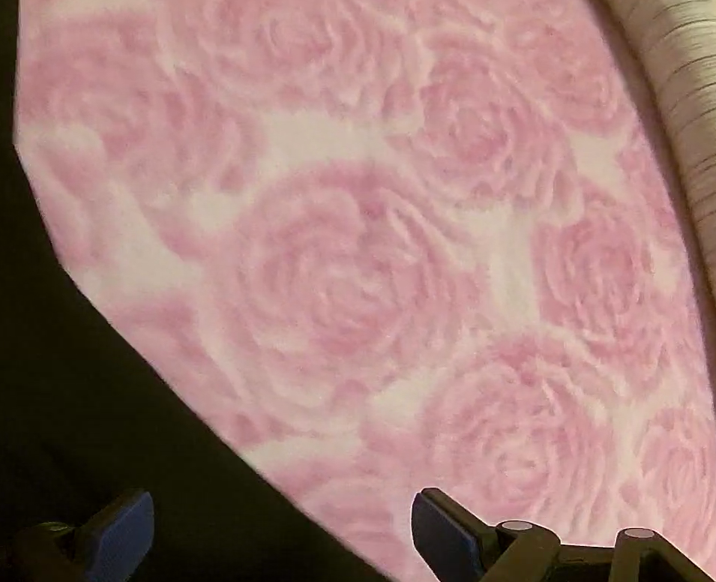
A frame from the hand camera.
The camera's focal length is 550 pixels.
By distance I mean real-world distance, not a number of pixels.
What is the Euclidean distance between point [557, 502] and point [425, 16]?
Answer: About 32.0 centimeters.
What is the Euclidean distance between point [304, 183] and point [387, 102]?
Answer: About 8.1 centimeters.
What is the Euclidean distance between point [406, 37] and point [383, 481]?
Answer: About 26.8 centimeters.
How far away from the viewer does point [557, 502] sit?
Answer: About 30.1 centimeters.
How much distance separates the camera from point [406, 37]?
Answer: About 34.2 centimeters.
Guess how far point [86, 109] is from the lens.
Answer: About 24.0 centimeters.
